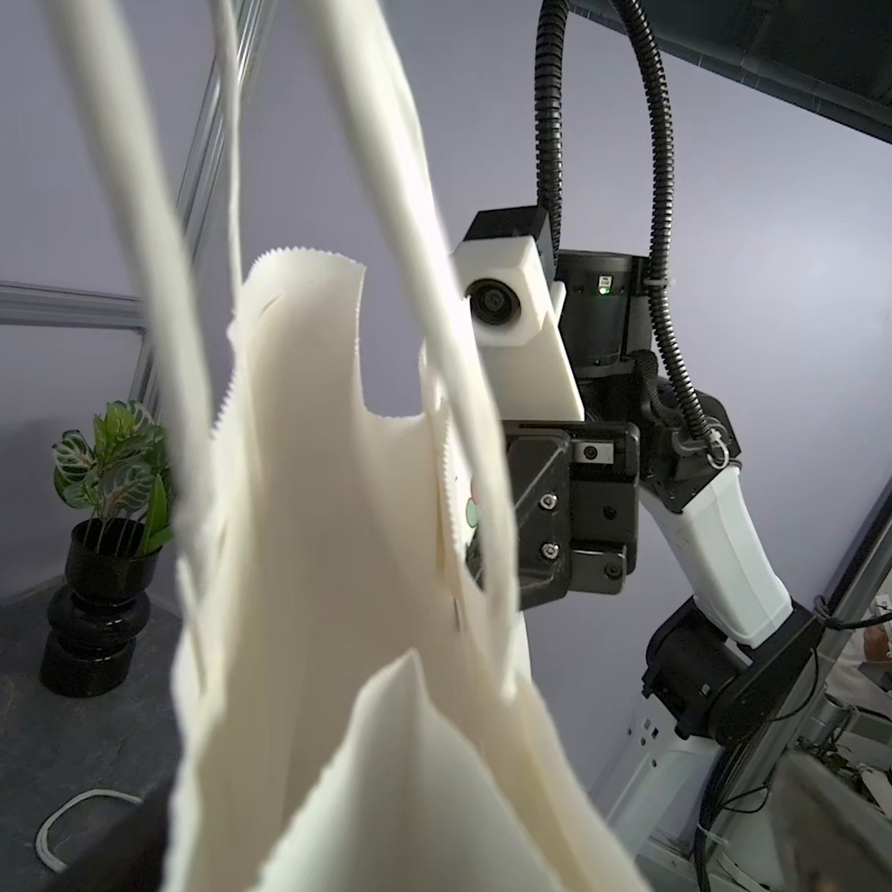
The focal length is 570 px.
1. Please tell me how long the black vase at column 101, row 603 is.
Best guess, 7.6 inches.
2. Give me the depth of the plant at column 112, row 477.
It's 25.1 inches away.
3. What distance separates the black vase at column 101, row 603 from the camera?
25.3 inches, roughly.
